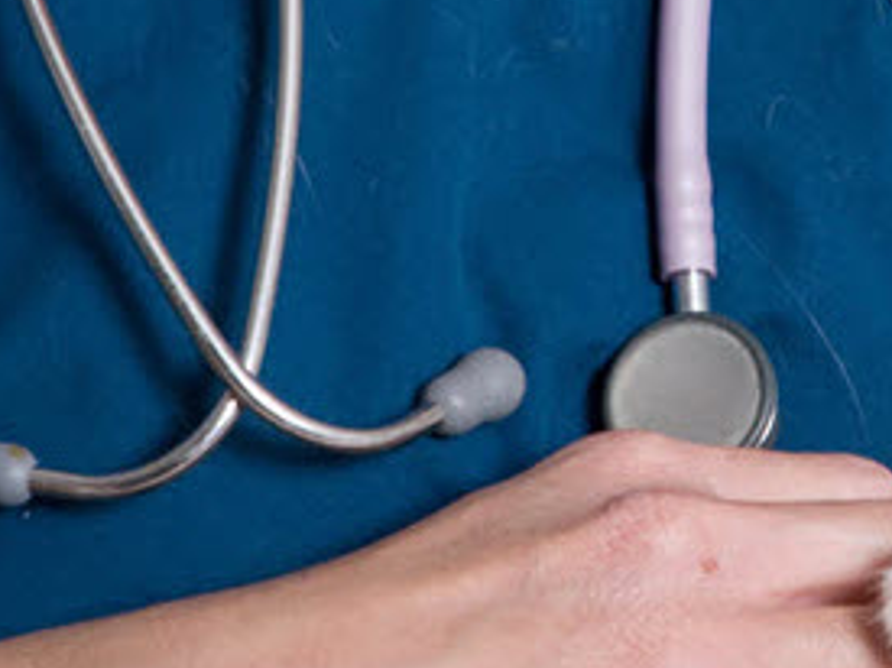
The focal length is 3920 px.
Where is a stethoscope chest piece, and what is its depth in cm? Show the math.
Position in the image: (692, 384)
Edge pixels: (608, 374), (773, 390)
Span in the image = √((773 − 608)² + (390 − 374)²) = 166 px
Actual span ≈ 3.1 cm
Distance = focal length × actual span ÷ span in the image = 3920 × 3.1 ÷ 166 = 73.2 cm
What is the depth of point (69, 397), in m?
0.702
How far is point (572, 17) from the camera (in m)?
0.731
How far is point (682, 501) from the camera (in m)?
0.681
